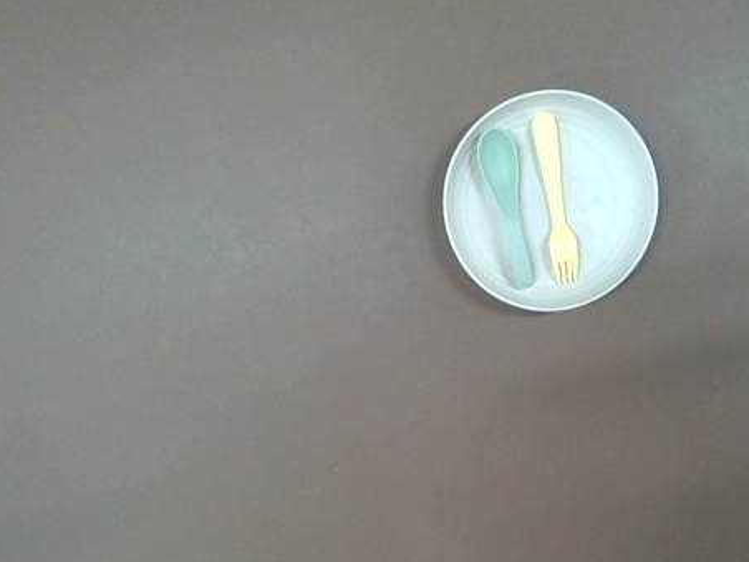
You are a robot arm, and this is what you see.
distance from the fork seen at x=564, y=247 to the plate seen at x=607, y=164 is roughly 87 mm
The estimated width of the plate seen at x=607, y=164 is 201 mm.
